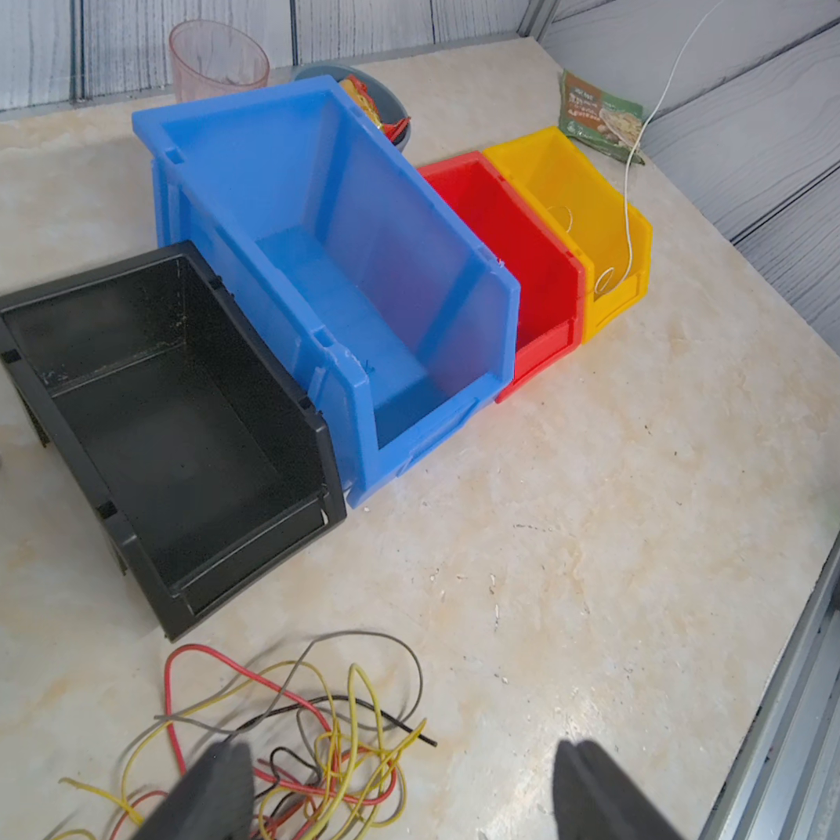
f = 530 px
Prompt: Does the black plastic bin near (185, 430) measure less than 2 in in width?
(A) Yes
(B) No
Response: B

Prompt: Looking through the camera, how would the grey bowl near (389, 103) have to move, left/right, up/down and forward/back, to end up at the yellow bin near (540, 162)?
(A) 6 in to the right, then 2 in down, then 1 in forward
(B) 6 in to the left, then 2 in up, then 1 in forward
(C) 6 in to the right, then 2 in up, then 1 in forward
(D) 6 in to the left, then 2 in down, then 1 in forward
Response: A

Prompt: Compared to the black plastic bin near (185, 430), which way vertically is the grey bowl near (389, 103) in the image, down or up?
(A) down
(B) up
Response: B

Prompt: Relative to the black plastic bin near (185, 430), tell me if the yellow bin near (540, 162) is right or left in the image.
(A) right
(B) left
Response: A

Prompt: Would a robot that picked up the black plastic bin near (185, 430) and carried it to the grey bowl near (389, 103) need to move it farther from the camera or closer to the camera?
(A) closer
(B) farther
Response: B

